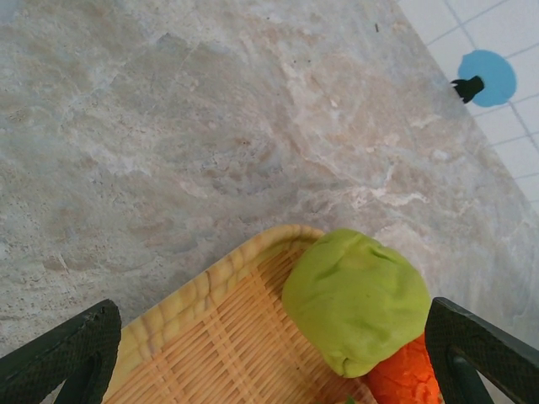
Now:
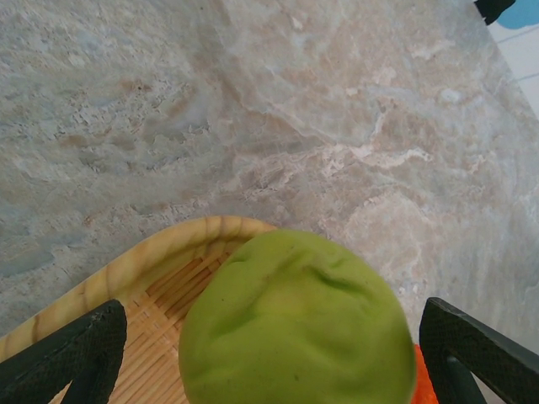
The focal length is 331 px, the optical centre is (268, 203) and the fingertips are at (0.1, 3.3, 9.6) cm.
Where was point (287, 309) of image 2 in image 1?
[357, 266]
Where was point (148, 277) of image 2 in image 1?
[260, 257]
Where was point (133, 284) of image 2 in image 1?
[253, 260]
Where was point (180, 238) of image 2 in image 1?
[278, 234]
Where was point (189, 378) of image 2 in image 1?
[303, 303]
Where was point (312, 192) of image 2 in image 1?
[346, 218]
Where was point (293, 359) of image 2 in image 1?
[365, 288]
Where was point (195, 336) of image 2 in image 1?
[304, 281]
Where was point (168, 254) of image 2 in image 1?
[272, 244]
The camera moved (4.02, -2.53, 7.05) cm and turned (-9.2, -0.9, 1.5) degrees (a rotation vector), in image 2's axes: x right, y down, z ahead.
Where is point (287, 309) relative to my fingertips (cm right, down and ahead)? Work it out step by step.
Match in image 1: (357, 266)
Lens distortion: small
Corrected for the turn = (357, 266) rotated by (9.2, 0.9, -1.5) degrees = (362, 210)
Shift in y = 210 − 309 = -99 px
Pixels from centre = 210 − 203 = 7 px
Depth = (focal length × move down − pixels from centre × move ahead) ÷ shift = (331 × (-2.53) − 7 × 7.05) ÷ (-99) = (-837.43 − 49.35) ÷ (-99) = -886.78 ÷ (-99) = 9.0 cm
Right of the camera = (x − centre x) × depth ÷ focal length = (287 − 268) × 9.0 ÷ 331 = 0.5 cm
Down from the camera = (y − centre y) × depth ÷ focal length = (309 − 203) × 9.0 ÷ 331 = 2.9 cm
Offset = (right, down, depth) − fingertips = (0.5, 2.9, 9.0) − (0.1, 3.3, 9.6) = (0.4, -0.4, -0.6) cm
Between the fingers? yes
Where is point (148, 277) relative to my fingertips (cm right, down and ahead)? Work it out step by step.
Match in image 1: (260, 257)
Lens distortion: small
Corrected for the turn = (260, 257) rotated by (9.2, 0.9, -1.5) degrees = (266, 203)
Shift in x = 266 − 148 = 118 px
Pixels from centre = 266 − 268 = -2 px
Depth = (focal length × move right − pixels from centre × move ahead) ÷ shift = (331 × 4.02 − (-2) × 7.05) ÷ 118 = (1330.62 − (-14.1)) ÷ 118 = 1344.72 ÷ 118 = 11.4 cm
Right of the camera = (x − centre x) × depth ÷ focal length = (148 − 268) × 11.4 ÷ 331 = -4.1 cm
Down from the camera = (y − centre y) × depth ÷ focal length = (277 − 203) × 11.4 ÷ 331 = 2.5 cm
Offset = (right, down, depth) − fingertips = (-4.1, 2.5, 11.4) − (0.1, 3.3, 9.6) = (-4.2, -0.8, 1.8) cm
Between the fingers? no
